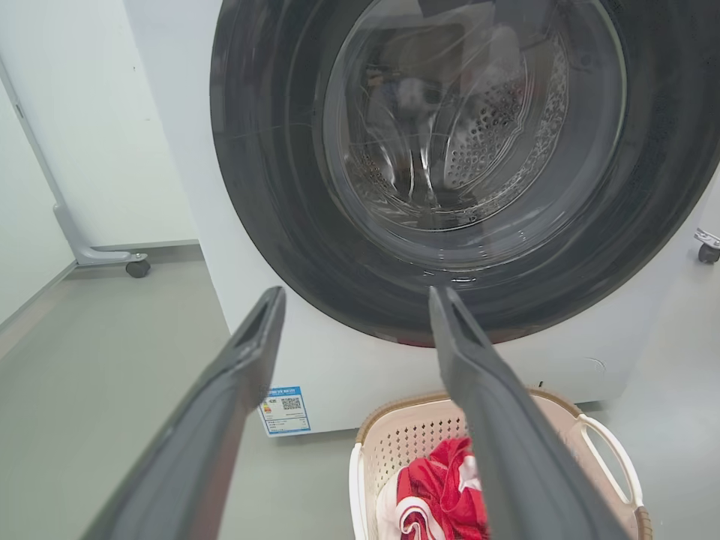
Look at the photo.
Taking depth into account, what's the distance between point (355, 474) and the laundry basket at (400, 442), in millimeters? 112 millimeters
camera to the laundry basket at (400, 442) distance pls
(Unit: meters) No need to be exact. 0.50 meters
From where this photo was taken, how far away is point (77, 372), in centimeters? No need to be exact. 78 centimeters
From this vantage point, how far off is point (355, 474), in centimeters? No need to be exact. 41 centimeters
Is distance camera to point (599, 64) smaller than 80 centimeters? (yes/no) Yes
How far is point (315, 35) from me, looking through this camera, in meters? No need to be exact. 0.30 meters
